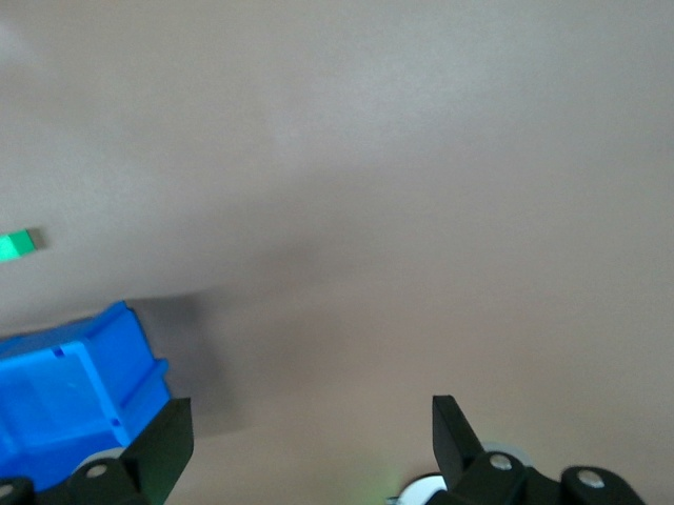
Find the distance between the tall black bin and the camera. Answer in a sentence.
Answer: I can't find the tall black bin in this picture.
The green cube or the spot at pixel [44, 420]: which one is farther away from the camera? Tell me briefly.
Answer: The spot at pixel [44, 420], I'd say.
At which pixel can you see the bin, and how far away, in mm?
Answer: [74, 384], 693 millimeters
